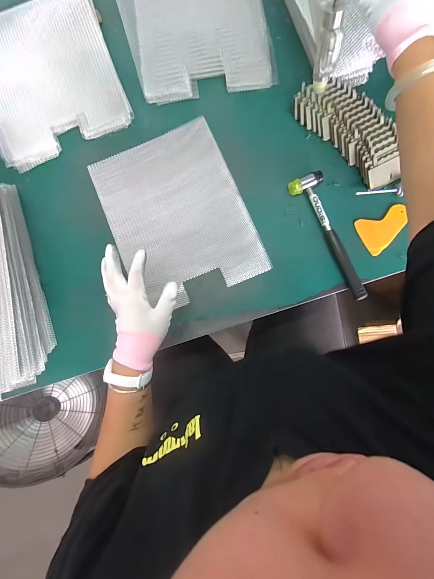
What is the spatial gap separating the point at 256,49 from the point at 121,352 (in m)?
0.608

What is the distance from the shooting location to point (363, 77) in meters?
0.513

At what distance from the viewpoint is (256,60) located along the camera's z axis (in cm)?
51.6

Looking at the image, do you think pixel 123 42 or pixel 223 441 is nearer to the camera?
pixel 223 441

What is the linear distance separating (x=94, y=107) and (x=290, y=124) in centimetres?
38.5

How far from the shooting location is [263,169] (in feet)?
1.711

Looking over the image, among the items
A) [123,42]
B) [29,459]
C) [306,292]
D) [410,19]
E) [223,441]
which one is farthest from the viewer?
[29,459]

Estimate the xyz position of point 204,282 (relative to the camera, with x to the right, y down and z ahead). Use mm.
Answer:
(-24, -14, 494)

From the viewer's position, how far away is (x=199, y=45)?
52.3 centimetres

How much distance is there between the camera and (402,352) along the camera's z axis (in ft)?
0.868

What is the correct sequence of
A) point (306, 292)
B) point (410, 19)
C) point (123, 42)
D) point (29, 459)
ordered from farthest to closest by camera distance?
point (29, 459)
point (123, 42)
point (306, 292)
point (410, 19)

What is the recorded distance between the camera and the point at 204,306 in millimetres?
490

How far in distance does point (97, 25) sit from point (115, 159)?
287mm

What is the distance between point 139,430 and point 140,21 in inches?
29.81

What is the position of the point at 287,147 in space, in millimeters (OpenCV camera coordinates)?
(136, -277, 517)

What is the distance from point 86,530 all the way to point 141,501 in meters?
0.055

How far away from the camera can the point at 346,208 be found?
51.0cm

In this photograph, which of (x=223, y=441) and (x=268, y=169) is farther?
(x=268, y=169)

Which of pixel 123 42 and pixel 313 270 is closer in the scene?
pixel 313 270

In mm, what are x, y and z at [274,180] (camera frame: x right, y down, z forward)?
(111, -212, 515)

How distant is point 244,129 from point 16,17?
0.531 m

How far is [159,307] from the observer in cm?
38.5

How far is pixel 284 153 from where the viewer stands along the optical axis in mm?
517
